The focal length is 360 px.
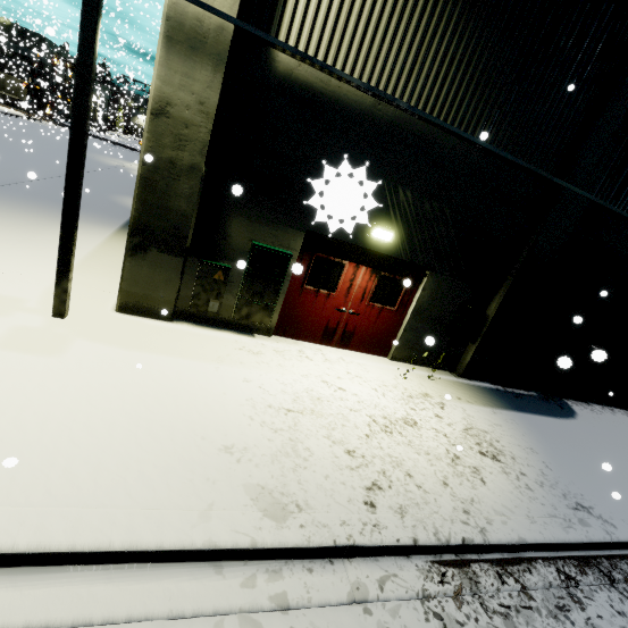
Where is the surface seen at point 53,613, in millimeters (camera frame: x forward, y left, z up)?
(2471, 1834, -2118)

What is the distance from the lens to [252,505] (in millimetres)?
3627

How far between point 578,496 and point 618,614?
1.89m

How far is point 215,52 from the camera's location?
5.44 m

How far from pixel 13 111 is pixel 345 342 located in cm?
6010

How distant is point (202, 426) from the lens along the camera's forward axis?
4.49m

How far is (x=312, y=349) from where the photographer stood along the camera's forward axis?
311 inches

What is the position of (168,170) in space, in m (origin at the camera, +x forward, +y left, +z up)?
(5.86, 2.33, 2.28)

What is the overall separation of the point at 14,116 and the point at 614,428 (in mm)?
60126

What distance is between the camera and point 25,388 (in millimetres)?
4065

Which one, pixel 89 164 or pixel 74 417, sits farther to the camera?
pixel 89 164

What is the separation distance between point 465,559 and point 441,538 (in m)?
0.48

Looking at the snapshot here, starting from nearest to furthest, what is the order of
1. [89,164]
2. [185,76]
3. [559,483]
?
[185,76]
[559,483]
[89,164]

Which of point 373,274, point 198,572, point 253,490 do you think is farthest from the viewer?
point 373,274

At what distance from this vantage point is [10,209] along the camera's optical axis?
9895 mm

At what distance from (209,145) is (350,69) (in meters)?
2.68

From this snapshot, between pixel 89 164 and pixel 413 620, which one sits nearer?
pixel 413 620

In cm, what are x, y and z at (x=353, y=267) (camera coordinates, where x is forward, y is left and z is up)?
(773, -84, 97)

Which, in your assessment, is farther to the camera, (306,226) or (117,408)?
(306,226)

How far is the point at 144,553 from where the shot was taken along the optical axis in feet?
9.61

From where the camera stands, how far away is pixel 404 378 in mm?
7963

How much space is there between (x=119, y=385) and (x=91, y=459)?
4.24ft

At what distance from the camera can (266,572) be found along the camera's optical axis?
10.7ft
